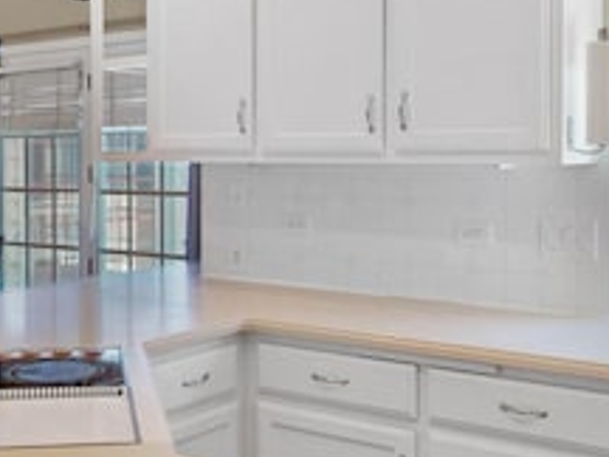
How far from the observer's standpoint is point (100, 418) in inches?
63.5

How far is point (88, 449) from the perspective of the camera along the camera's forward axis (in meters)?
1.44

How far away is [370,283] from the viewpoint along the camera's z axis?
316cm

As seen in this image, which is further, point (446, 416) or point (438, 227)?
point (438, 227)

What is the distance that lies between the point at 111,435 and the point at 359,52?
1.56m

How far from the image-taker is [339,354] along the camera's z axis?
2.56m

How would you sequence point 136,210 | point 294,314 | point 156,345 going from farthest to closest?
point 136,210 → point 294,314 → point 156,345

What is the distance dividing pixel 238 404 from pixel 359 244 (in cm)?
76

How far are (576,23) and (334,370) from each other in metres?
1.10

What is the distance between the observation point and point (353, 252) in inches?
126

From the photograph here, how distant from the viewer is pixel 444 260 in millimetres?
3018

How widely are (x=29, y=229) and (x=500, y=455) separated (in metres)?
3.34

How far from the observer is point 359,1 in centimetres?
273

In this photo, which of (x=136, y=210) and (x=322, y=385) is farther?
(x=136, y=210)

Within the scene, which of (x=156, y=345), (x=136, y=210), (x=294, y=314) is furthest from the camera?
(x=136, y=210)

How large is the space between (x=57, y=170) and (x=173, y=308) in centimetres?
232

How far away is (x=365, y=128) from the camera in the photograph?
2756 millimetres

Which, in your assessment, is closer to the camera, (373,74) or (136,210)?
(373,74)

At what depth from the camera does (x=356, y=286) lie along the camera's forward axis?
125 inches

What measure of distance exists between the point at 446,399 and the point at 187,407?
2.16 ft

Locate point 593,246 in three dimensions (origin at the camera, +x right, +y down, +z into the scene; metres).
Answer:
(0.79, 0.05, 2.77)

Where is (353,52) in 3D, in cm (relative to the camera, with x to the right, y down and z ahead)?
(14, -51, 276)

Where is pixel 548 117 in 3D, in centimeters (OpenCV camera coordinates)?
(61, -29, 247)
